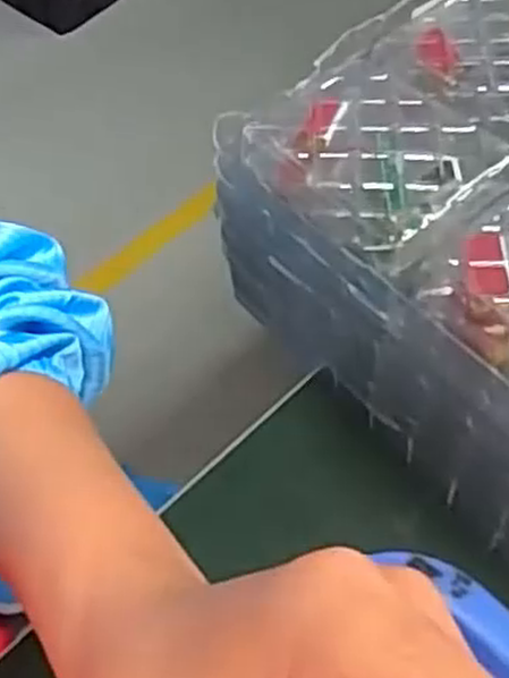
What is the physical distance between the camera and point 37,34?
5.400 ft

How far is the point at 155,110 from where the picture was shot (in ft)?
5.537

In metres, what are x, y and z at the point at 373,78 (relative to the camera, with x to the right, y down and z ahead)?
(0.048, -0.106, 0.338)

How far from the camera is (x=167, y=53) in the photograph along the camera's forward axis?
1.659 metres

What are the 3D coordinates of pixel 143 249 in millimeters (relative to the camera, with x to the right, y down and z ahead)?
(-172, -139, 1292)

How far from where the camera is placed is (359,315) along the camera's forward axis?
0.313m

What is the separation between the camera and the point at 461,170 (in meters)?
0.313

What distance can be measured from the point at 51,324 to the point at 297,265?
0.096 metres

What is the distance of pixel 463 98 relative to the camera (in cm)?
32.9

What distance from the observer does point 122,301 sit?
1284 millimetres

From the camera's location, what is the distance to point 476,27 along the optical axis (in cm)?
35.0

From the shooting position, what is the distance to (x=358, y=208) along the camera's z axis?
0.309 m

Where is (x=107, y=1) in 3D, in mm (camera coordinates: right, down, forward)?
(-297, -686, 1611)
